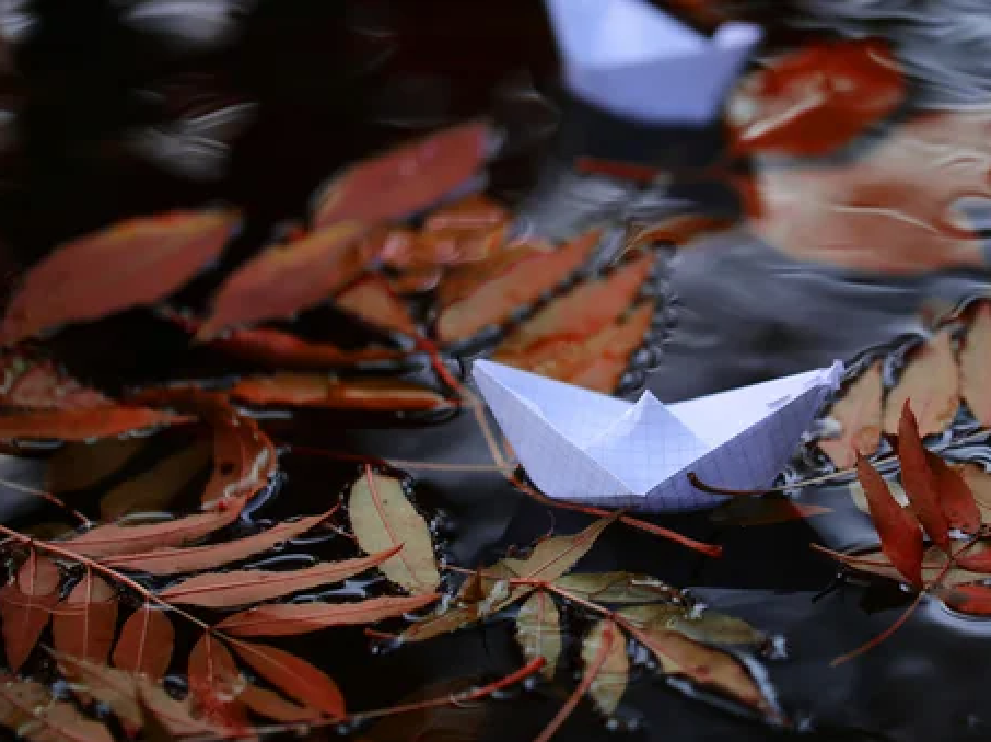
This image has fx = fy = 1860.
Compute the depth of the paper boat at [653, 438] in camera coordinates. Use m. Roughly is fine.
0.52 m
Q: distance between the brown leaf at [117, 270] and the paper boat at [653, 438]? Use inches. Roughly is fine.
10 in
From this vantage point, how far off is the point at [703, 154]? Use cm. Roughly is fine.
73 cm
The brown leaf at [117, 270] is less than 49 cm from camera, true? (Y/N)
N
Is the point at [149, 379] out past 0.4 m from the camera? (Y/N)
Y
